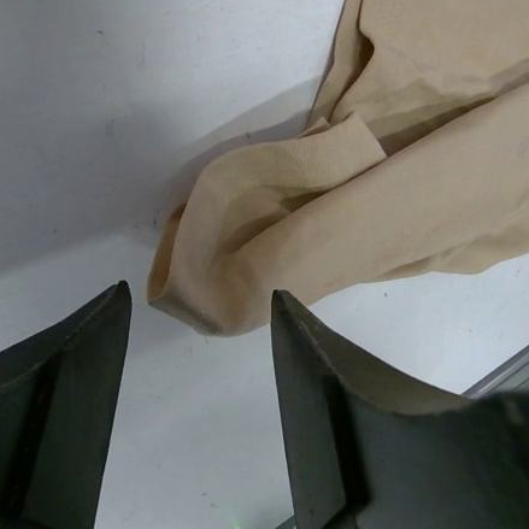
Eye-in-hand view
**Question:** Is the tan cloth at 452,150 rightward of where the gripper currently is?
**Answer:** Yes

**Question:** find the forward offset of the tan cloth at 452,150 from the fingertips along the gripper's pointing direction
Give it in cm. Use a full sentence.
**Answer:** The forward distance from the fingertips along the gripper's pointing direction to the tan cloth at 452,150 is 9.2 cm.

